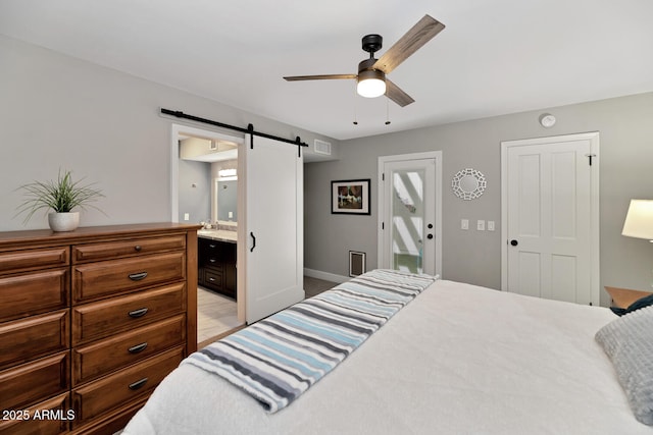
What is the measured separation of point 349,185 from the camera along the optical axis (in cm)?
468

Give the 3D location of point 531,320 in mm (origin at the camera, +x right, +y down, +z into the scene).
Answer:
(1169, 589, 1551)

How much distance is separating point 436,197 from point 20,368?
411cm

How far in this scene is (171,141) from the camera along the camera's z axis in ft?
8.30

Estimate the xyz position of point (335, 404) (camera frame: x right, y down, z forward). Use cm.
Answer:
(3, 63, 91)

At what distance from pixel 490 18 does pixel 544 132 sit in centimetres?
217

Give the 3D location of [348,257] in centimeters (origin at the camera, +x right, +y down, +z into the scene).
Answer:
(38, 70, 475)

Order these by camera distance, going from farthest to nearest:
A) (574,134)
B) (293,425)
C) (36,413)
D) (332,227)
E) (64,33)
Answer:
1. (332,227)
2. (574,134)
3. (64,33)
4. (36,413)
5. (293,425)

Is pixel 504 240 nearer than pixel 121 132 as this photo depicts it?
No

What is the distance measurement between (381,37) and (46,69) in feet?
7.56

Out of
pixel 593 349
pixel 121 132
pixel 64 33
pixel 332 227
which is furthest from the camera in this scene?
pixel 332 227

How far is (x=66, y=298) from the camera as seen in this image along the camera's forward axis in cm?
157

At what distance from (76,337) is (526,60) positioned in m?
3.62

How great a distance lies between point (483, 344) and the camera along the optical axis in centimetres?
129

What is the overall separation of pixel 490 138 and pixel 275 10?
304 cm

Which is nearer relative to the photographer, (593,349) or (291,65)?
(593,349)

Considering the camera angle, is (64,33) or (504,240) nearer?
(64,33)

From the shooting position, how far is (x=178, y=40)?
5.97 ft

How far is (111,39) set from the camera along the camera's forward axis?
71.2 inches

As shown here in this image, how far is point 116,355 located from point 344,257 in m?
3.48

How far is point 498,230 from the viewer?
11.2ft

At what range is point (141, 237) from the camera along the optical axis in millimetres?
1878

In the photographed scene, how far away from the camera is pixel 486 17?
1.61 m
